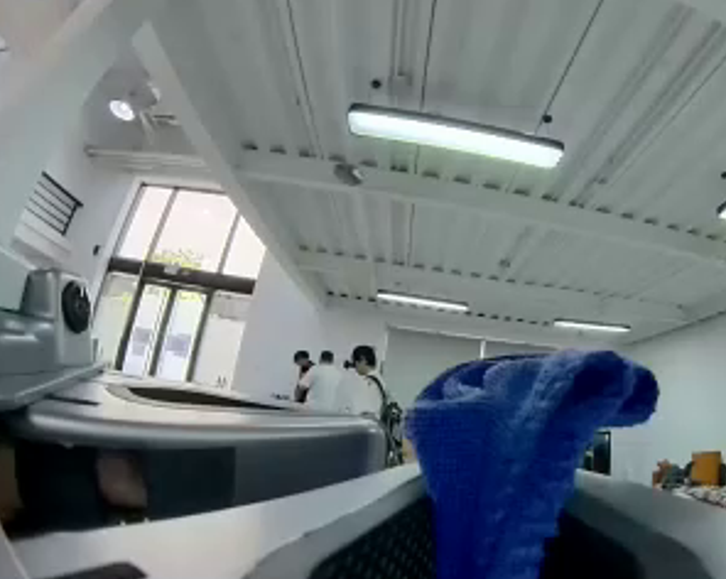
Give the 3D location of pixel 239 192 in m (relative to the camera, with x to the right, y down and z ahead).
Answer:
(-1.066, -0.801, 3.213)

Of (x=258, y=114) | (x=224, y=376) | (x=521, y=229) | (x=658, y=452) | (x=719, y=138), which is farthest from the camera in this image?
(x=224, y=376)

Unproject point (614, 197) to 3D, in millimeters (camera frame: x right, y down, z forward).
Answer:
(1858, -720, 2326)

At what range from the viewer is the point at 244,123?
8.881 feet

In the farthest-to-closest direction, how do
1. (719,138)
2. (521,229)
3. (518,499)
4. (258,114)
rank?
1. (521,229)
2. (258,114)
3. (719,138)
4. (518,499)

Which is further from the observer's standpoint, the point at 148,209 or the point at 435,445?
the point at 148,209

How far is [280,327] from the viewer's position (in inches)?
226.88

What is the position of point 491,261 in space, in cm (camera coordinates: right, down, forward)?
(140.4, -31.4, 394.6)

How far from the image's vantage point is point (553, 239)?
10.517ft

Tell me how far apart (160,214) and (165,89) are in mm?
4498

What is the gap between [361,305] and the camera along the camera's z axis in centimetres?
575.0

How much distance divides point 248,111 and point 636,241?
3.134 m

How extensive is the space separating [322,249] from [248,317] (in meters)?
1.961

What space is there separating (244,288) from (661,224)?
18.020ft

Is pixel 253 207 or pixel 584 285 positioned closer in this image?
pixel 253 207

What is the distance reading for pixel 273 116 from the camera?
2574 mm

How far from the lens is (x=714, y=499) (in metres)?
2.398

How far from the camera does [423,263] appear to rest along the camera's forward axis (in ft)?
14.522

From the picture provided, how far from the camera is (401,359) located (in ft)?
18.815

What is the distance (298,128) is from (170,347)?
471.0cm

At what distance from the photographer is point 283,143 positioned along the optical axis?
2.829 metres

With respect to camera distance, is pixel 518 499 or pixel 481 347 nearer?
pixel 518 499

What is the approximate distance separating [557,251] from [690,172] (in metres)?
1.657
